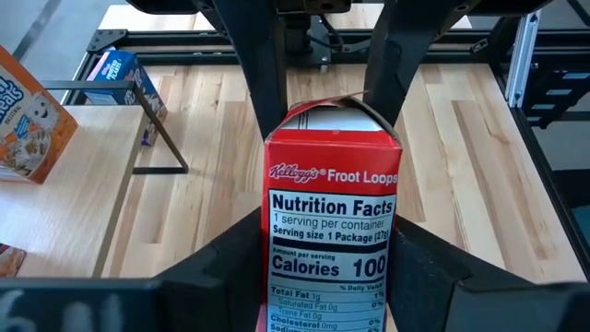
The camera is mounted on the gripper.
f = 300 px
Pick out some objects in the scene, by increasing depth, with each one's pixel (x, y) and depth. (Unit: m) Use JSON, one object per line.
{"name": "wooden shelf", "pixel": [64, 224], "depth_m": 0.254}
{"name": "orange cereal box", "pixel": [35, 129], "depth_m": 0.258}
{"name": "blue cereal box", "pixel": [114, 65], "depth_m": 0.382}

